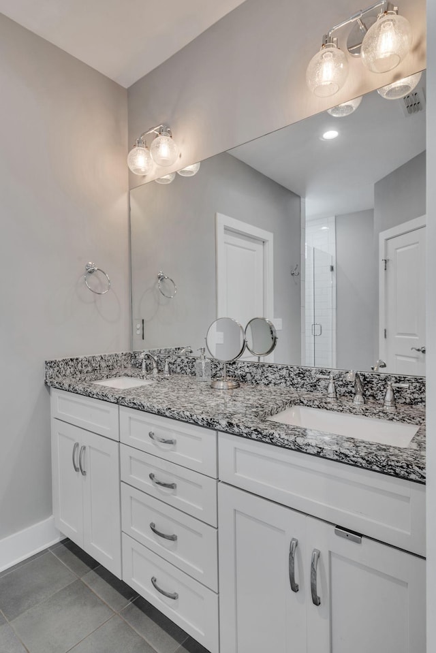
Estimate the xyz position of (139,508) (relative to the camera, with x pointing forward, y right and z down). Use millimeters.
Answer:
(1383, -310, 720)

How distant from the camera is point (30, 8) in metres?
1.69

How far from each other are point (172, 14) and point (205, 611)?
2560mm

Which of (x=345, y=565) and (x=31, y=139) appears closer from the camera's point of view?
(x=345, y=565)

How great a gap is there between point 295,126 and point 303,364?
40.8 inches

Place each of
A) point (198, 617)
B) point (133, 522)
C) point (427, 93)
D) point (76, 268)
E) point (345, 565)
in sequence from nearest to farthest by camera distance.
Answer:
point (427, 93)
point (345, 565)
point (198, 617)
point (133, 522)
point (76, 268)

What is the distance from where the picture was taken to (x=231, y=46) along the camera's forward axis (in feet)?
5.66

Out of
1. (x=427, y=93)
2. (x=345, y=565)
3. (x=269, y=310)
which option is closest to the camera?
(x=427, y=93)

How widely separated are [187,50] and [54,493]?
8.28 feet

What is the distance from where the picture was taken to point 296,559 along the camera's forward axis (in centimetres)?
93

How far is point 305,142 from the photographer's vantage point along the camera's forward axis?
4.95 feet

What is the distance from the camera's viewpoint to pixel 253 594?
103cm

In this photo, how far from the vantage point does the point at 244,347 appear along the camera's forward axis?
1.74m

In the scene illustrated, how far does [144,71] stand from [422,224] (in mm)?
1916

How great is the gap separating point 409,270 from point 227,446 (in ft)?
2.94

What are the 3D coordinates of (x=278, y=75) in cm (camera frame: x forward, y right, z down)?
(156, 27, -112)

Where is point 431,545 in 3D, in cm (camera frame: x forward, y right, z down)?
(63, 38, 39)

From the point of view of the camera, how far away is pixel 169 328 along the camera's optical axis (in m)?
2.12

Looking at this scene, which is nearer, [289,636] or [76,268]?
[289,636]

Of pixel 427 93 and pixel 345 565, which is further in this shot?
pixel 345 565

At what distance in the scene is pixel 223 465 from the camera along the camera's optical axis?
110 cm

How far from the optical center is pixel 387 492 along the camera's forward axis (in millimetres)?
800

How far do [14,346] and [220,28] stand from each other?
6.27 ft
